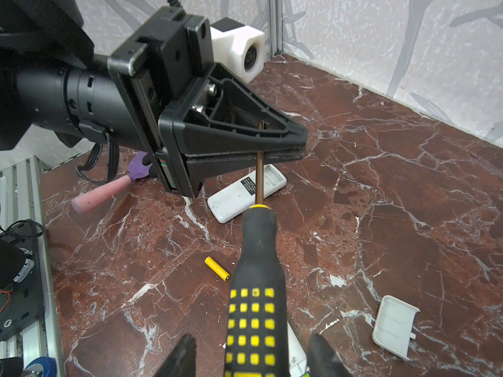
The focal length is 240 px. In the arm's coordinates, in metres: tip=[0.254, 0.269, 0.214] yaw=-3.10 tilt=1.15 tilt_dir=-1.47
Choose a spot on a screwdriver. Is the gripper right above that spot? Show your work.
Screwdriver: pixel (256, 376)
Going straight down, the gripper lands at: (245, 345)
Error right in the image ≈ 0.005 m
Error up in the image ≈ -0.011 m
Image right, in the arm's axes = (cos(yaw), sin(yaw)) = (cos(-3.10), sin(-3.10)) = (-0.999, -0.042)
Image up, in the arm's axes = (-sin(yaw), cos(yaw)) = (0.042, -0.999)
Move = error right × image right + error up × image up = 0.005 × (-0.999, -0.042) + (-0.011) × (0.042, -0.999) = (-0.005, 0.011) m
Goal = tip + move = (0.254, 0.269) + (-0.005, 0.011) = (0.249, 0.280) m
Distance to move = √((-0.005)² + 0.011²) = 0.012 m
Lined up (within 0.02 m)? 0.012 < 0.02, so yes
